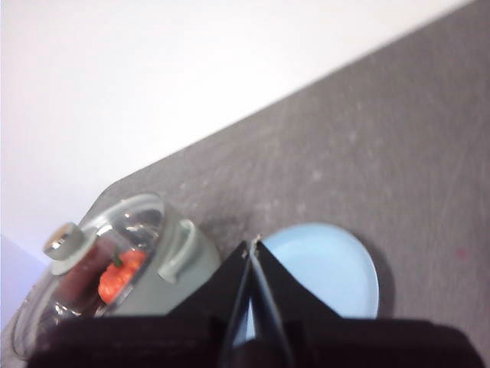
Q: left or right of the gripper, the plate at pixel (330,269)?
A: Right
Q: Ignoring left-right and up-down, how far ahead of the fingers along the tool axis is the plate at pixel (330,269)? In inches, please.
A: 8.5 in
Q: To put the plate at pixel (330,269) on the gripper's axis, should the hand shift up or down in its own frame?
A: Down
